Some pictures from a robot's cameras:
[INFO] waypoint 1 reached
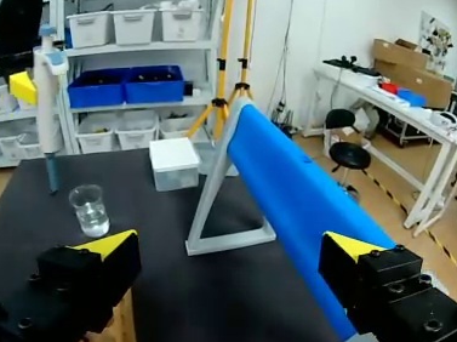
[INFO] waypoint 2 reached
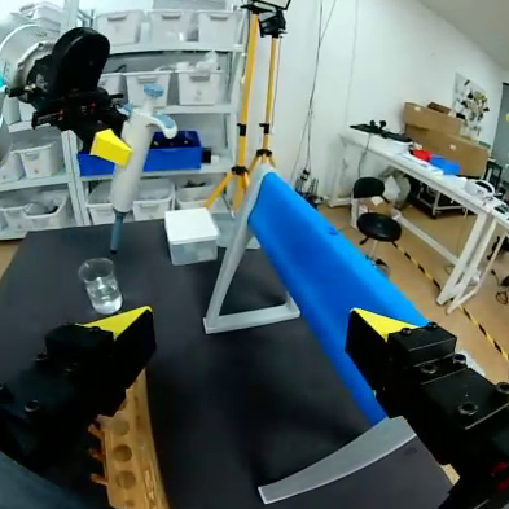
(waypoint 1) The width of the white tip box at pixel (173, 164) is 106 mm.
